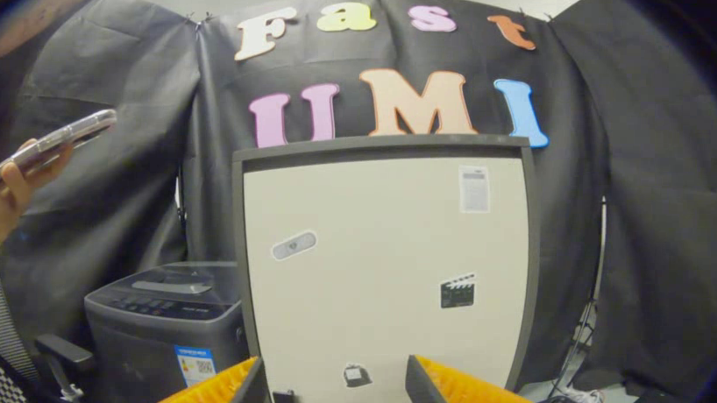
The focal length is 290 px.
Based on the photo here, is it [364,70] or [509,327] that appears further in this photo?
[364,70]

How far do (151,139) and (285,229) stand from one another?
720 mm

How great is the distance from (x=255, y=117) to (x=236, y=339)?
787 mm

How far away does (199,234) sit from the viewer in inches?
32.52

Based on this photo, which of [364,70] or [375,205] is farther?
[364,70]

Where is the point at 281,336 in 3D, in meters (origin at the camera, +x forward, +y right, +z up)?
(0.286, -0.088, -0.176)

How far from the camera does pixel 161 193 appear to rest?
2.457 ft

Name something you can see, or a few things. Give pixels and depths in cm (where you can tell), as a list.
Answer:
- washer (166,327): 27.4 cm
- phone (42,148)
- tall pale cabinet (385,314): 28.8 cm
- lid (180,281)

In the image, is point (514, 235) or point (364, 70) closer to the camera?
point (514, 235)

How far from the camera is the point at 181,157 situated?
0.83 metres

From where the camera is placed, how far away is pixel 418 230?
300 millimetres

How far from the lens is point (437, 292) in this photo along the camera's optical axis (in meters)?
0.29

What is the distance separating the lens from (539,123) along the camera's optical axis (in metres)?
0.78

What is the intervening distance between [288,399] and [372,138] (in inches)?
14.70

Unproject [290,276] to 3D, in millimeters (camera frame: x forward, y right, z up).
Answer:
(297, -74, -93)

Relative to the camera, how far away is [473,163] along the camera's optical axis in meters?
0.31

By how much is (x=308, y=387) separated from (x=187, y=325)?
0.582 ft

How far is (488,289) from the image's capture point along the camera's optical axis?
0.29m
